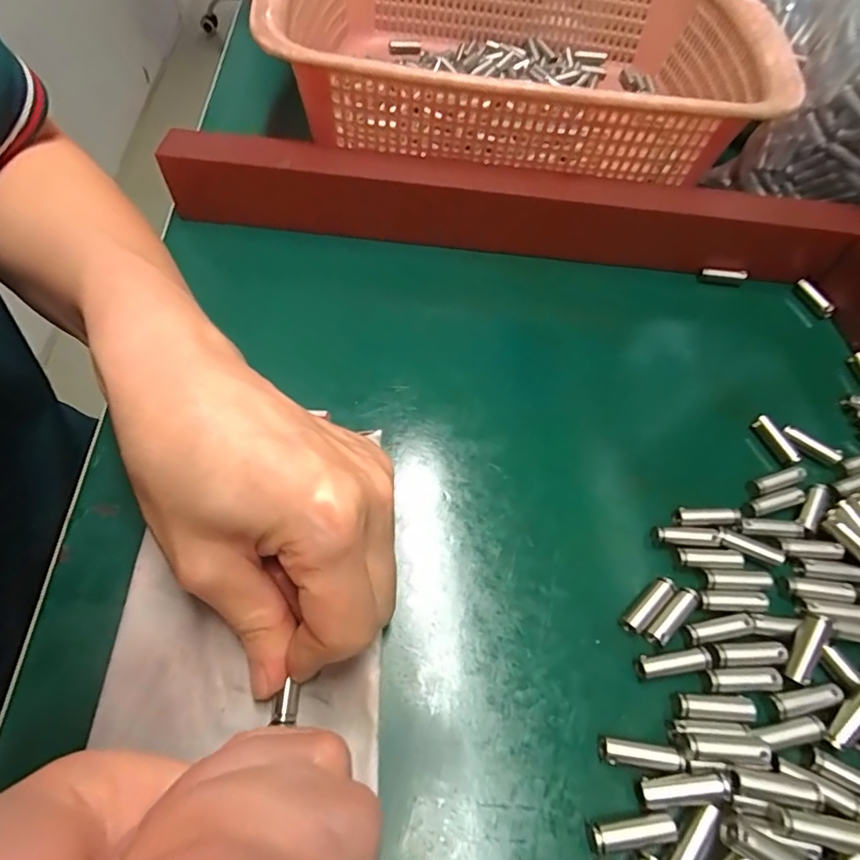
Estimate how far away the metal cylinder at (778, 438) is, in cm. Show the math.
Edges: (756, 418), (796, 463)
Physical size ≈ 2.8 cm
Size in pixels = sqrt((796 - 756)^2 + (463 - 418)^2) = 60 px
Focal length ≈ 500 px
Depth = focal length * physical size / size in pixels = 500 * 2.8 / 60 = 23.3 cm
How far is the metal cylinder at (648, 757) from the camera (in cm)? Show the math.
Edges: (599, 749), (686, 763)
Physical size ≈ 2.8 cm
Size in pixels = sqrt((686 - 599)^2 + (763 - 749)^2) = 88 px
Depth = focal length * physical size / size in pixels = 500 * 2.8 / 88 = 15.9 cm
